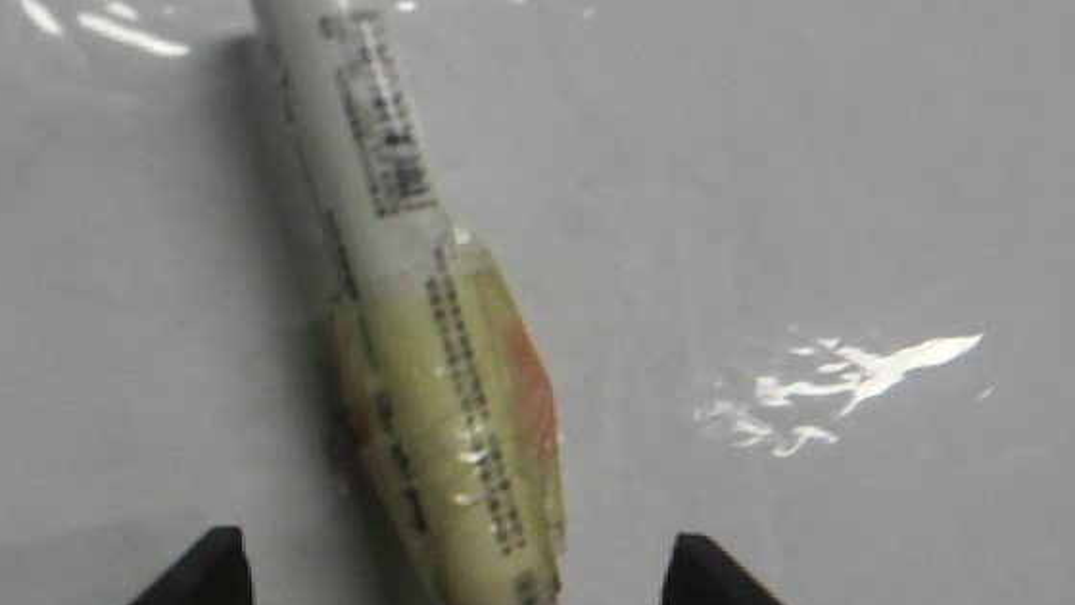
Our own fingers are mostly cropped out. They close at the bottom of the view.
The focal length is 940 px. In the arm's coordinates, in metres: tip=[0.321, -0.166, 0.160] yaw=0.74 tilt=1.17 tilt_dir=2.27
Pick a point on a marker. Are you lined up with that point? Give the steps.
Marker: at (404, 290)
Spot straight below the gripper: (458, 597)
Offset right in the image ~ -0.011 m
Offset up in the image ~ 0.019 m
Image right, in the arm's axes = (cos(yaw), sin(yaw)) = (cos(0.74), sin(0.74)) = (0.738, 0.674)
Image up, in the arm's axes = (-sin(yaw), cos(yaw)) = (-0.674, 0.738)
Move = offset right * image right + offset up * image up = -0.011 * (0.738, 0.674) + 0.019 * (-0.674, 0.738) = (-0.021, 0.007) m
Target = tip + move = (0.321, -0.166) + (-0.021, 0.007) = (0.300, -0.159) m
Length of the move = sqrt((-0.021)**2 + 0.007**2) = 0.022 m
Lined up (within 0.02 m)? 0.022 >= 0.02, so no
